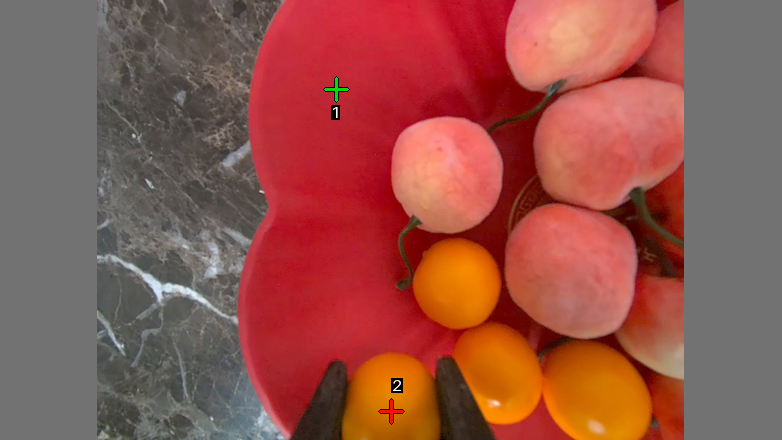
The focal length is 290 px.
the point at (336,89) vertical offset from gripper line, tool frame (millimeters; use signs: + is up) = +78
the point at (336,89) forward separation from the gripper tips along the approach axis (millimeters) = 49
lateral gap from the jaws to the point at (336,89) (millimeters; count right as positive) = -21
